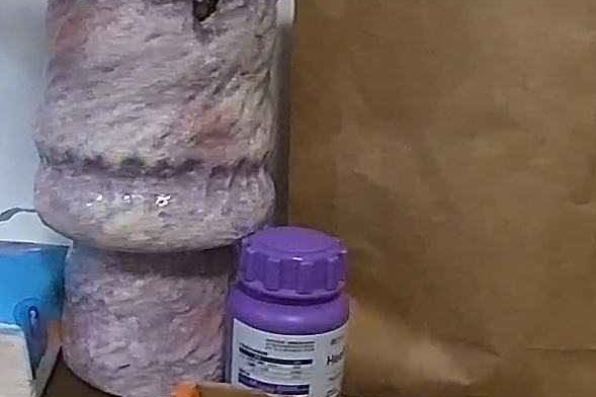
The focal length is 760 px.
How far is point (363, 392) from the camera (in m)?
0.42
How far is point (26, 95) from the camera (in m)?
0.47
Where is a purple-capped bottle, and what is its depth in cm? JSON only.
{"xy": [288, 304], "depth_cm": 36.5}
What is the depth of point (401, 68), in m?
0.39
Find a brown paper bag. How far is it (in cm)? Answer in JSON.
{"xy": [475, 89], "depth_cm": 37.7}
